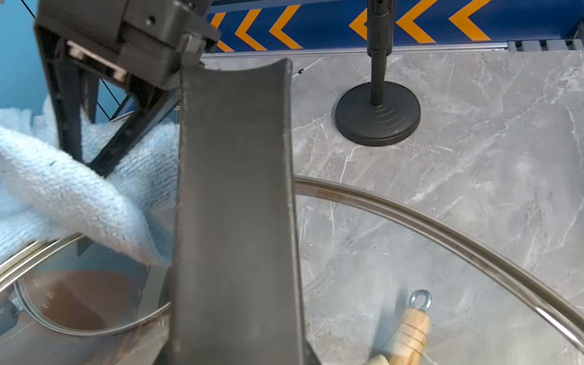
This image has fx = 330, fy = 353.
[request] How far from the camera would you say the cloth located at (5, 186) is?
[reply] 5.6 inches.
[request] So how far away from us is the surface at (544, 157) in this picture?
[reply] 17.5 inches.
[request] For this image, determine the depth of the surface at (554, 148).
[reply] 17.6 inches.
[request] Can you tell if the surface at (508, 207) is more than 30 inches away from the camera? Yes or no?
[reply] No.
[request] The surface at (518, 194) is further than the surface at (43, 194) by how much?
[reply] 11.2 inches.
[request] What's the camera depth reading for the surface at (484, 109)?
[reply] 19.5 inches.
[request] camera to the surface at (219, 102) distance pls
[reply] 3.6 inches.
